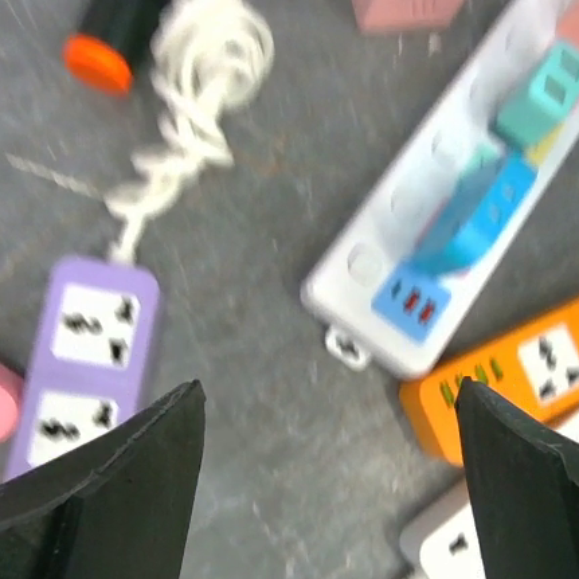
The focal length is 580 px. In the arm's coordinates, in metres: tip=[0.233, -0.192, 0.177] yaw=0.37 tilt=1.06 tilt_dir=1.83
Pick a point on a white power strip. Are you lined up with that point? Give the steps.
White power strip: at (450, 141)
Going straight down, the gripper lands at: (270, 410)
Gap right in the picture ≈ 0.093 m
Gap up in the picture ≈ 0.147 m
Picture right, in the arm's axes = (cos(yaw), sin(yaw)) = (cos(0.37), sin(0.37)) = (0.932, 0.362)
Picture up, in the arm's axes = (-sin(yaw), cos(yaw)) = (-0.362, 0.932)
Move = gap right * picture right + gap up * picture up = 0.093 * (0.932, 0.362) + 0.147 * (-0.362, 0.932) = (0.033, 0.171) m
Goal = tip + move = (0.233, -0.192) + (0.033, 0.171) = (0.266, -0.021) m
Length of the move = sqrt(0.033^2 + 0.171^2) = 0.174 m
Lined up (within 0.02 m)? 0.174 >= 0.02, so no
